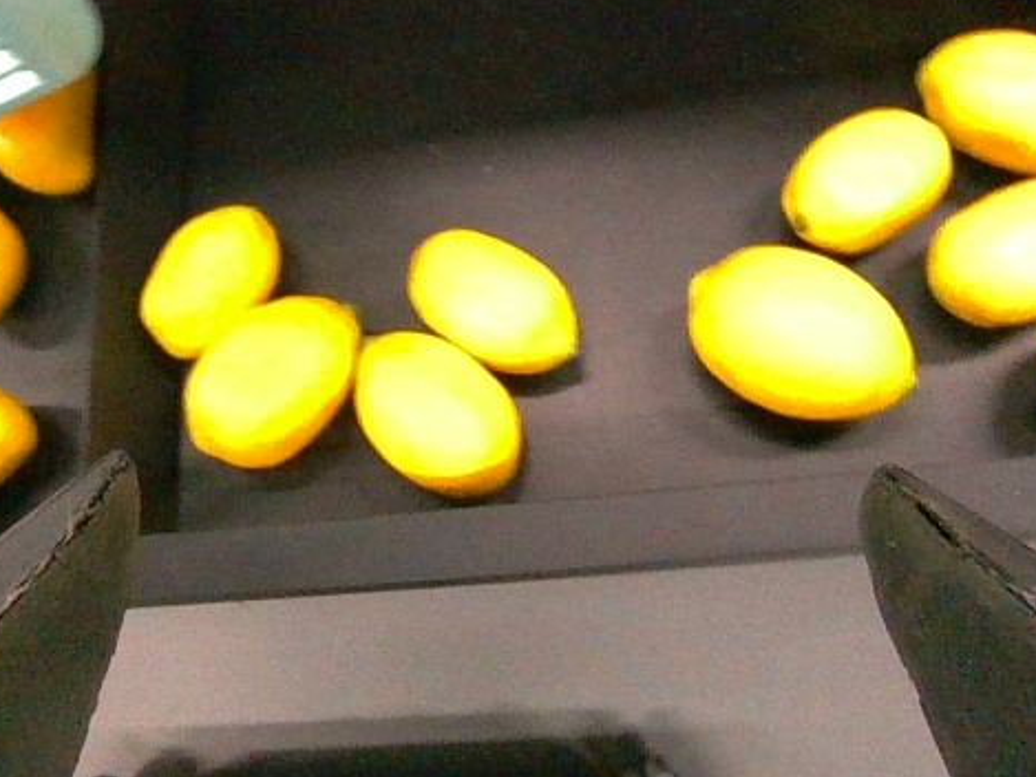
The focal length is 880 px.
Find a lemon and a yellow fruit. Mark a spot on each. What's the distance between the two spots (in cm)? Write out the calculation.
Lemon: at (1028, 104), depth ≈ 37.0 cm
Yellow fruit: at (791, 327), depth ≈ 34.4 cm
Gap in the image plane ≈ 14.6 cm
Depth gap = 37.0 − 34.4 = 2.6 cm
Total distance = √(gap in the image plane² + depth gap²) = √(14.6² + 2.6²) = 14.8 cm
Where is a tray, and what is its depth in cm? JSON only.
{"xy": [582, 60], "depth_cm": 47.3}
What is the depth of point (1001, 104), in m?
0.375
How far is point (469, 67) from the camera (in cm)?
48.4
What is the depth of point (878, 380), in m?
0.336
